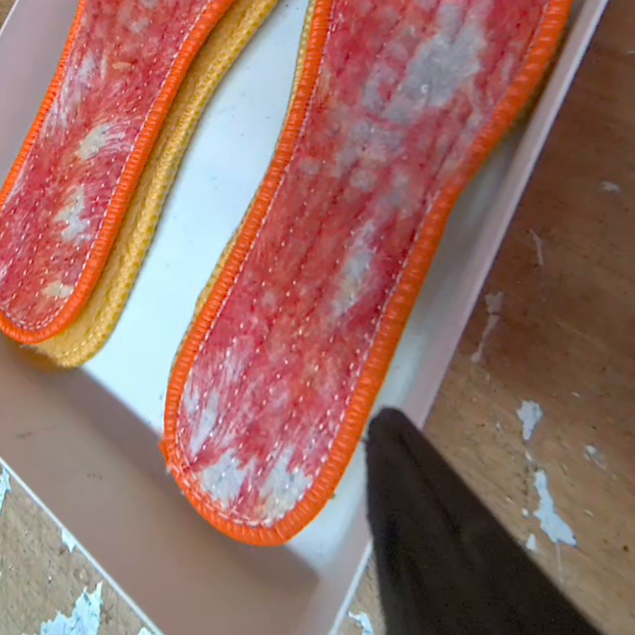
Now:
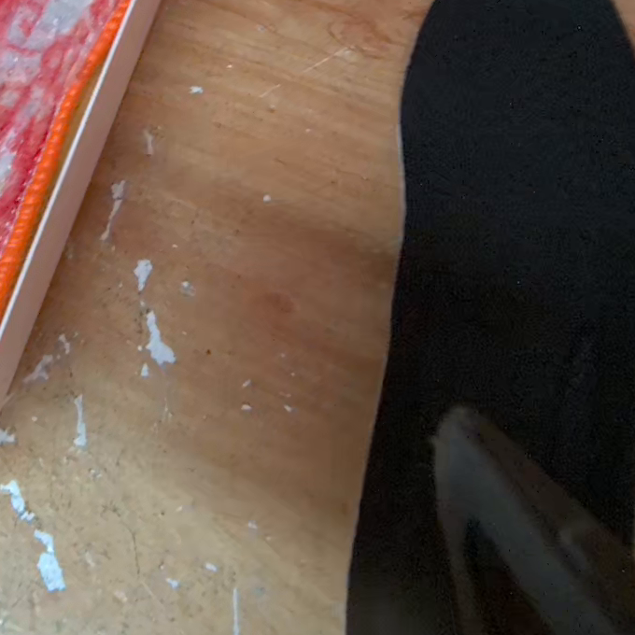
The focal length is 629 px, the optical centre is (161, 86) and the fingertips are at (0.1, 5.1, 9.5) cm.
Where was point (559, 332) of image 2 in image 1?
out of view
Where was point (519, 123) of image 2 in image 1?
out of view
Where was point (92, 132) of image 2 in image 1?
[479, 244]
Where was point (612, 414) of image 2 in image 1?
out of view
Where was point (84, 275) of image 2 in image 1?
[449, 401]
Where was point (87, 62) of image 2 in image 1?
[471, 153]
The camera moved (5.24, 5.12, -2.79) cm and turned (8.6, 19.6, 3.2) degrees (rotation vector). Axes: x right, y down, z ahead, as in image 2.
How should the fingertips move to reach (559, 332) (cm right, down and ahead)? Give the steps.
In image 1: out of view, so can't triangulate
Depth ≈ 18.7 cm
Right of the camera ≈ 11.9 cm
Down from the camera ≈ 6.8 cm
From the fingertips = (right, down, depth) - fingertips = (11.9, 6.8, 18.7) - (0.1, 5.1, 9.5) = (11.8, 1.7, 9.2) cm
If I closed now, would that point be between the fingertips? no
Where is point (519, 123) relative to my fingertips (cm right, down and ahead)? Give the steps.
In image 1: out of view, so can't triangulate
Depth ≈ 21.5 cm
Right of the camera = (x - centre x) · depth / focal length = (519 - 161) · 21.5 / 629 = 12.2 cm
Down from the camera = (y - centre y) · depth / focal length = (123 - 86) · 21.5 / 629 = 1.3 cm
From the fingertips = (right, down, depth) - fingertips = (12.2, 1.3, 21.5) - (0.1, 5.1, 9.5) = (12.1, -3.8, 12.0) cm
If I closed now, would that point be between the fingertips? no
